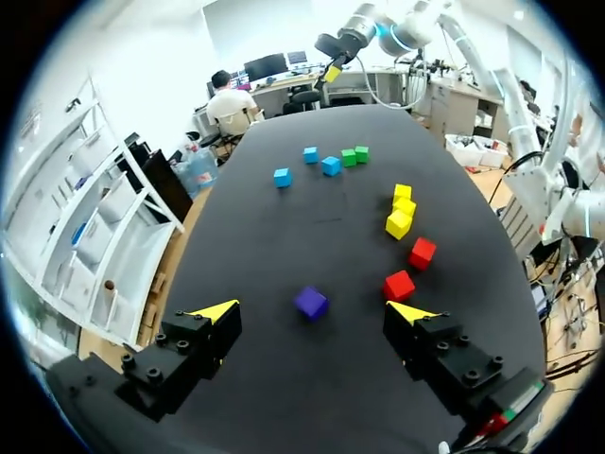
distance from camera to the spot at pixel column 238, row 278?
=> 307 millimetres or so.
Say how much deeper the spot at pixel column 302, row 136 sits than the spot at pixel column 461, row 193.
=> That's about 265 millimetres.
For this image, is the camera closer to the spot at pixel column 396, row 384 or not, when compared with the spot at pixel column 347, row 231? Answer yes or no.
=> Yes.
Who's farther from the camera here, the spot at pixel column 212, row 292 or the spot at pixel column 450, row 98?
=> Looks like the spot at pixel column 450, row 98.
Judging from the image, how far is the spot at pixel column 238, row 278 from the spot at pixel column 212, row 292?
=> Roughly 55 millimetres in a straight line.
Find the real distance, not the image one, between the spot at pixel column 396, row 384 and the spot at pixel column 347, row 231.
=> About 249 millimetres apart.
